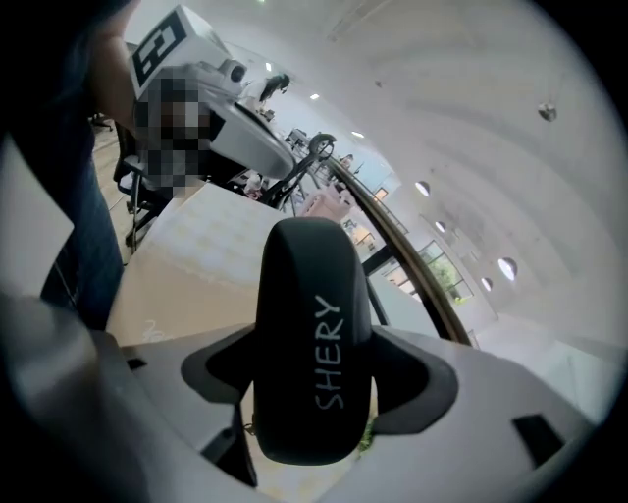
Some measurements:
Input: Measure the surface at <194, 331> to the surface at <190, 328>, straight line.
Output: 0.9 cm.
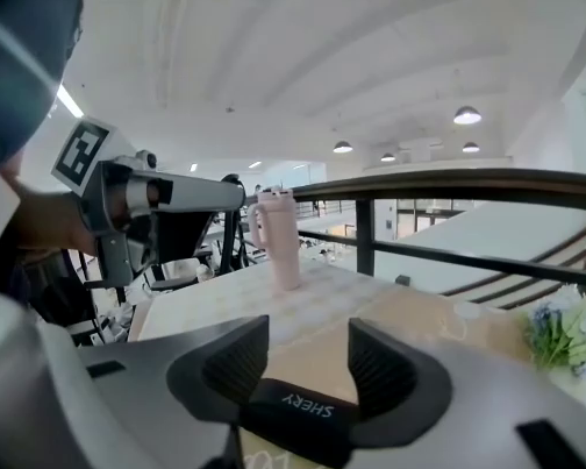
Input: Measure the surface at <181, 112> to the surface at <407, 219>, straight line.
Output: 960.7 cm.
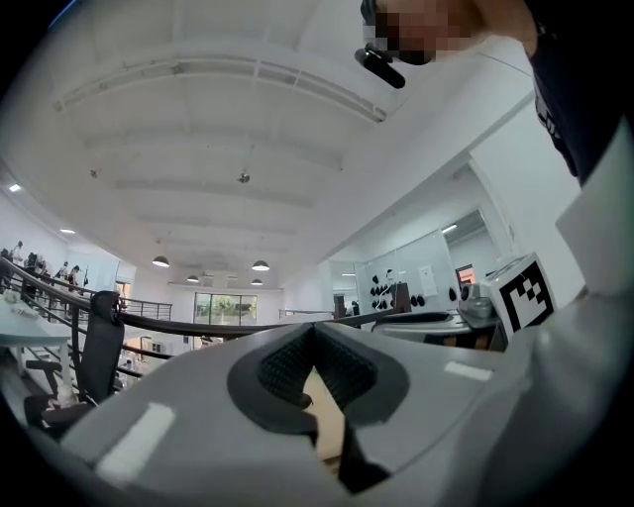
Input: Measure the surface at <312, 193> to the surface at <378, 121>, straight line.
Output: 228.4 cm.
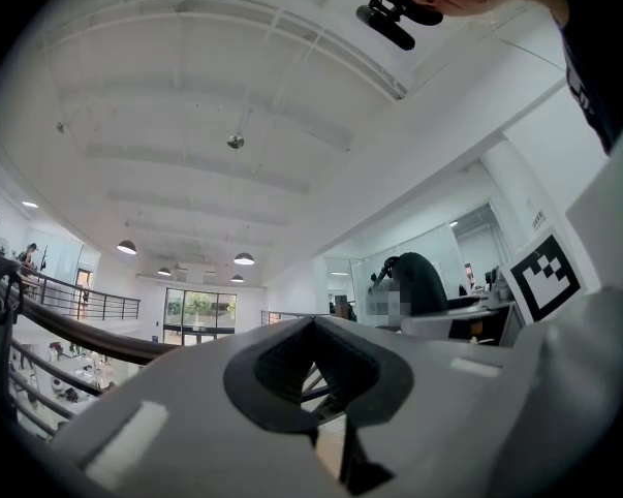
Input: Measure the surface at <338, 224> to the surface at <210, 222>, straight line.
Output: 401.7 cm.
